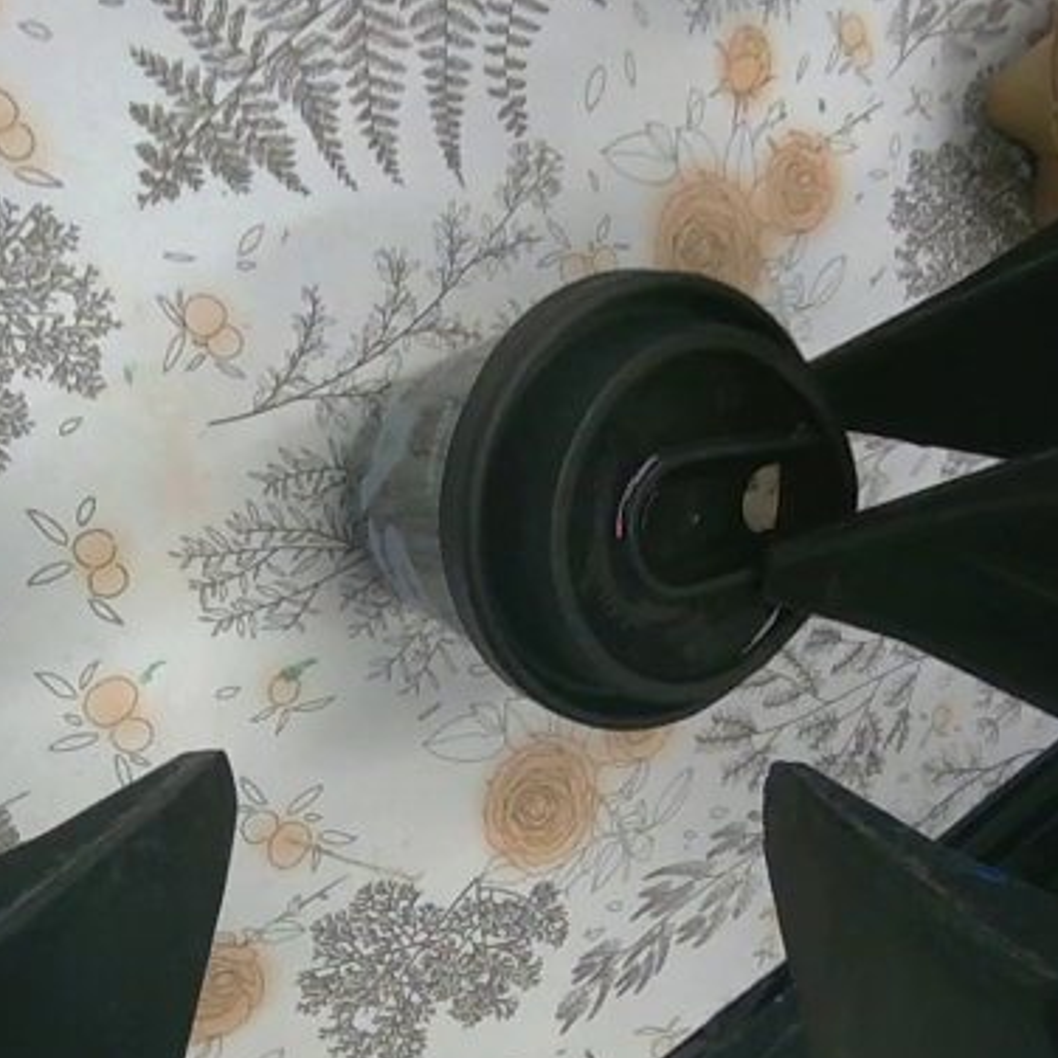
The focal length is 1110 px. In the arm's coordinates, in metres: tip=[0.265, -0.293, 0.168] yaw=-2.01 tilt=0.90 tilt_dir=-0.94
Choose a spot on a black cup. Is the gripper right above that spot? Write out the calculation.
Black cup: at (578, 485)
Spot straight below the gripper: (198, 664)
Gap right in the picture ≈ 0.035 m
Gap up in the picture ≈ 0.042 m
Picture right, in the arm's axes = (cos(yaw), sin(yaw)) = (cos(-2.01), sin(-2.01)) = (-0.425, -0.905)
Picture up, in the arm's axes = (-sin(yaw), cos(yaw)) = (0.905, -0.425)
Move = gap right × picture right + gap up × picture up = 0.035 × (-0.425, -0.905) + 0.042 × (0.905, -0.425) = (0.023, -0.050) m
New position = tip + move = (0.265, -0.293) + (0.023, -0.050) = (0.288, -0.343) m
Distance to move = √(0.023² + (-0.050)²) = 0.055 m
Lined up (within 0.02 m)? 0.055 ≥ 0.02, so no
